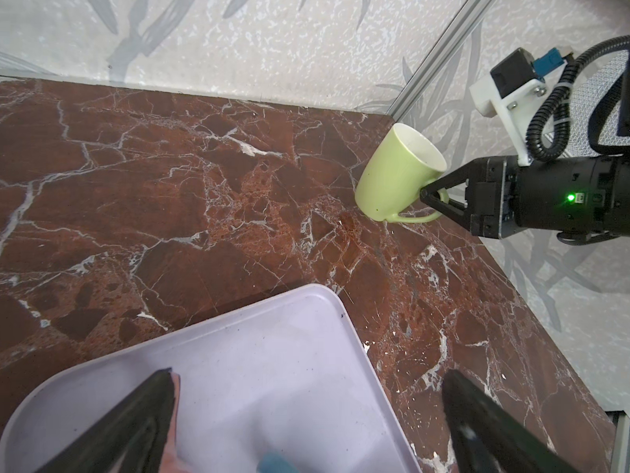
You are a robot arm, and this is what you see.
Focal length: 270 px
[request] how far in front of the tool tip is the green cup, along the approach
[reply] 24.2 centimeters
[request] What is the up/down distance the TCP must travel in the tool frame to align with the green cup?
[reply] Up: 2.1 centimeters
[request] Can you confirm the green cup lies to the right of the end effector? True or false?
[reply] True
